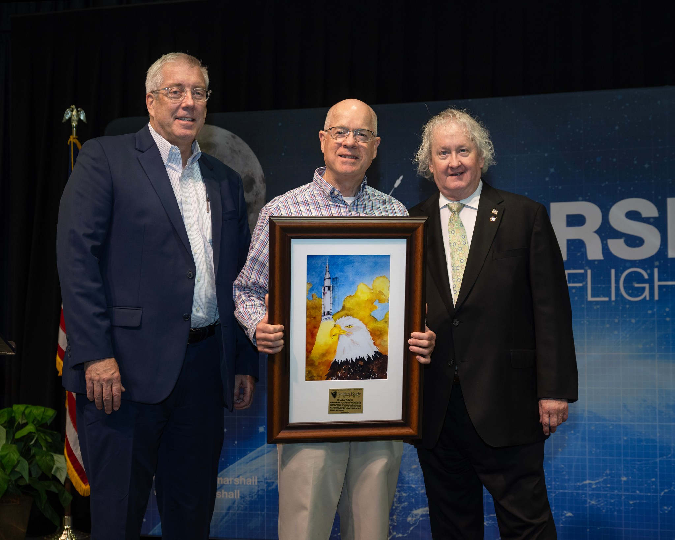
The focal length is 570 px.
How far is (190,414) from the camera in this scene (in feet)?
6.90

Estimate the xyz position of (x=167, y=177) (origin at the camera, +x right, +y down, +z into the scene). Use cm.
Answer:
(-63, -34, 210)

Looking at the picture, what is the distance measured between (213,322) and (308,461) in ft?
2.09

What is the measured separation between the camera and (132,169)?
2070 millimetres

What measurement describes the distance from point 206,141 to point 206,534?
90.8 inches

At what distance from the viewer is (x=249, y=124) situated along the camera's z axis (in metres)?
3.54

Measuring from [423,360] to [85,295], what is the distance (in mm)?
1133

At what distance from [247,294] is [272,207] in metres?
0.33

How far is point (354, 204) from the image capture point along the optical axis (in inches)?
82.1

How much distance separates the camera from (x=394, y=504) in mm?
3336

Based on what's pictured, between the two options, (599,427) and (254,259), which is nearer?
(254,259)

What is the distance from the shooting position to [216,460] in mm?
2215

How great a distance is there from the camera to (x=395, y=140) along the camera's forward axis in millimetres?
3402

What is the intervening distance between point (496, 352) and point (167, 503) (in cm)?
135

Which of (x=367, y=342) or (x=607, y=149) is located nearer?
(x=367, y=342)

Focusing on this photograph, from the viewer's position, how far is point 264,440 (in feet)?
11.4

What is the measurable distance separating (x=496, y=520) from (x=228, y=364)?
2.15 m

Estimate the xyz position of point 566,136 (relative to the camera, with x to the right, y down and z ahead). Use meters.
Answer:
(1.30, -0.76, 3.25)

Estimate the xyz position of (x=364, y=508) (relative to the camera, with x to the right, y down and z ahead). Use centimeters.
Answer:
(9, 81, 193)

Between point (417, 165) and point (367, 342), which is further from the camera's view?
point (417, 165)

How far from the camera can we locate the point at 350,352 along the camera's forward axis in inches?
73.4
